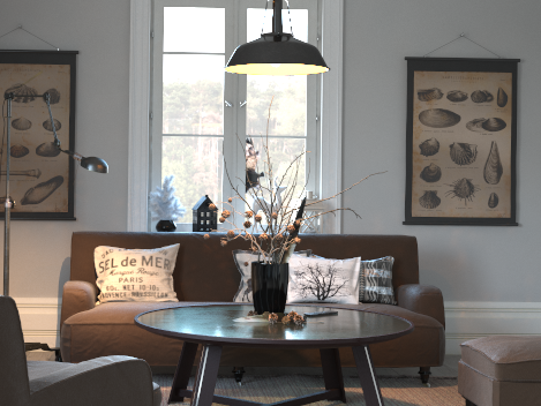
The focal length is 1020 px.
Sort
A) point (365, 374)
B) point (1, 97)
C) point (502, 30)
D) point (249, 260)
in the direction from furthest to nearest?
point (502, 30) → point (1, 97) → point (249, 260) → point (365, 374)

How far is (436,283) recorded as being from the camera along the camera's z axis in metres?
7.07

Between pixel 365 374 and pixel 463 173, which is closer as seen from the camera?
pixel 365 374

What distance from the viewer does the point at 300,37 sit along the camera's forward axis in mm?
6984

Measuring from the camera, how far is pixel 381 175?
7017 mm

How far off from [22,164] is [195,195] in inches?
46.4

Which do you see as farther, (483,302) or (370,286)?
(483,302)

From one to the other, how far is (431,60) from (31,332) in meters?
3.25

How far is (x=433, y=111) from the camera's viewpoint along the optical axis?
23.0 ft

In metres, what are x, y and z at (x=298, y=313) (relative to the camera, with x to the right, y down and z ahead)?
(0.13, 0.55, 5.12)

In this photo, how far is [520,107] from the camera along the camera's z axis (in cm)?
712

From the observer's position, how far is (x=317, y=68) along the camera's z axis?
4.94m

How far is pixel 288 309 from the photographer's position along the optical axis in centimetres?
526

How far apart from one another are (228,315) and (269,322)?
0.30 m

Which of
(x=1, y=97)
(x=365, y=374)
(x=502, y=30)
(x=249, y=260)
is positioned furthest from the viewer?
(x=502, y=30)

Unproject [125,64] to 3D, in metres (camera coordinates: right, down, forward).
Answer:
(-0.98, -0.93, 6.80)

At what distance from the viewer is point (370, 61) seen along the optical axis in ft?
23.0

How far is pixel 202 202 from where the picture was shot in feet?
22.1

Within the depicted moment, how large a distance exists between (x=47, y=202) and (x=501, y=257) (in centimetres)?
309

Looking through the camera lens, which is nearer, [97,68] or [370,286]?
[370,286]

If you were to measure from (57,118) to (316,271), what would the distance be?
2.06 m

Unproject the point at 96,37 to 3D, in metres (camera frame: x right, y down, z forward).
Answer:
(-1.17, -1.11, 6.78)

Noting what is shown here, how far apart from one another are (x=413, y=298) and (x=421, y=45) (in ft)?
6.44
